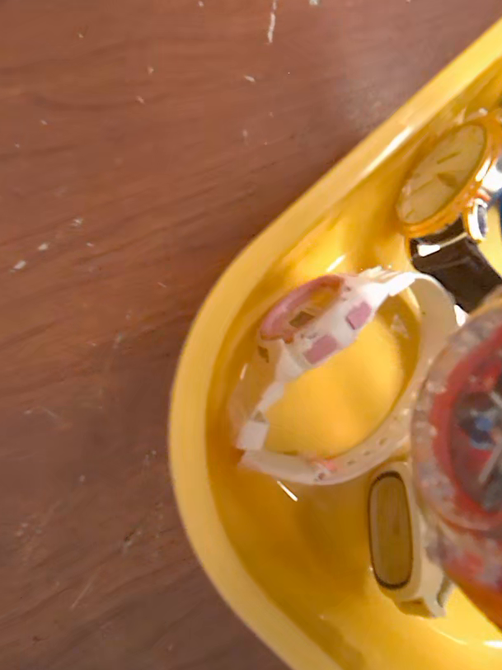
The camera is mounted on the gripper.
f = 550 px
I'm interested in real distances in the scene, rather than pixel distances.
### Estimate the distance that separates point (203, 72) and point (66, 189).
Roughly 5.4cm in a straight line.

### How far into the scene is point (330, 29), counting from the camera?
Its depth is about 17.5cm.

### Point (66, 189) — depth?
16.2cm or so.

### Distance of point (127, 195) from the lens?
16.4cm from the camera.

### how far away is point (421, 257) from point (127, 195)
Straight line: 8.2cm.

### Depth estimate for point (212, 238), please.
The camera is 16.7cm from point (212, 238).

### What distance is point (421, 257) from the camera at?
14.9cm from the camera.

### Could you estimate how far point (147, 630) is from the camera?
The depth is 16.5cm.

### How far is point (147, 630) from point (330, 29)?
Around 19.1cm, point to point.

